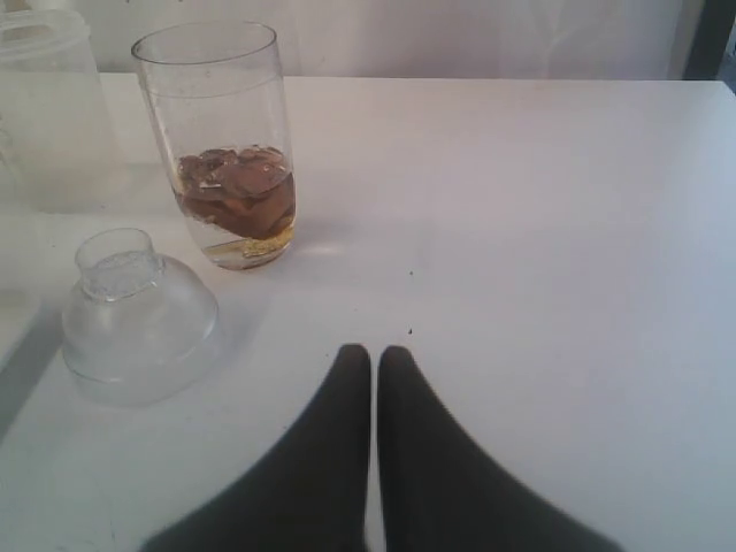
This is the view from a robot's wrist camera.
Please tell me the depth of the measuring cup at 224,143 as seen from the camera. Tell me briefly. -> It's about 343 millimetres away.
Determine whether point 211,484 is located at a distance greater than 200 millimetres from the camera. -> Yes
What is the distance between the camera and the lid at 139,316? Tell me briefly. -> The camera is 306 millimetres from the lid at 139,316.
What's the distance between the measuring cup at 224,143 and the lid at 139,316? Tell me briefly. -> 113 millimetres
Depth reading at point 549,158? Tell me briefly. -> Close to 527 millimetres.
